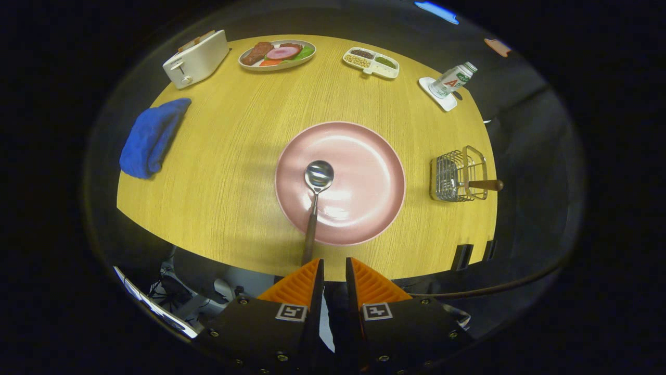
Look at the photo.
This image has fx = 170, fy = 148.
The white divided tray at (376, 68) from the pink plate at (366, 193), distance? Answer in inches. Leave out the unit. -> 15.4
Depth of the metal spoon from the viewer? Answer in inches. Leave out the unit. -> 9.8
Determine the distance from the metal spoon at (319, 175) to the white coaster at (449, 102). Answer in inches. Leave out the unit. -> 20.9
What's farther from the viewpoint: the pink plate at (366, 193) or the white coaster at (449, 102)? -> white coaster
